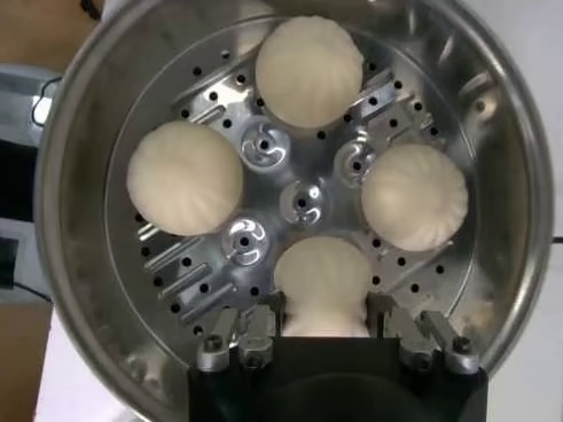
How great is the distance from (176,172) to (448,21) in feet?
0.631

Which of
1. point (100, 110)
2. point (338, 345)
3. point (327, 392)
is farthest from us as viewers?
point (100, 110)

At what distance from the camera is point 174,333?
0.890 feet

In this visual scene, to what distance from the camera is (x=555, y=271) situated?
0.422m

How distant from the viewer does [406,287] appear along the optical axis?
0.278 meters

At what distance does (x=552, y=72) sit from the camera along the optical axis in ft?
1.458

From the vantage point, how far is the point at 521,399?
414mm

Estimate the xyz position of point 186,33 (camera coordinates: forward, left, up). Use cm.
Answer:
(26.3, 6.5, 12.2)

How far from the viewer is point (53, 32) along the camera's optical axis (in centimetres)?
113.4

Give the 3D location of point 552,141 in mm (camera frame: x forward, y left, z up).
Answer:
(440, -335, 86)

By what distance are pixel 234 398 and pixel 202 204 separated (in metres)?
0.135

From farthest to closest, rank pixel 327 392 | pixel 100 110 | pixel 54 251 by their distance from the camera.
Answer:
pixel 100 110 → pixel 54 251 → pixel 327 392

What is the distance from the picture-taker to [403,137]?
0.935ft

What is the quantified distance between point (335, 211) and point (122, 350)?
0.550ft

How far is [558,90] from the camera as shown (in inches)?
17.47

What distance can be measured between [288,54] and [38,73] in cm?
94.8

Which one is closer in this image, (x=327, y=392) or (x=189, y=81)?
(x=327, y=392)

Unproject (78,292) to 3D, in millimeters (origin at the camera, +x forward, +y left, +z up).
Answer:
(214, 112, -45)

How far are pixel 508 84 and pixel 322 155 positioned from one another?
0.426 ft

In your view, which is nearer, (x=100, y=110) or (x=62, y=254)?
(x=62, y=254)

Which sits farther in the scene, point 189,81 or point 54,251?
point 189,81

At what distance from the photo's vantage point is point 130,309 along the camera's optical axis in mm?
262
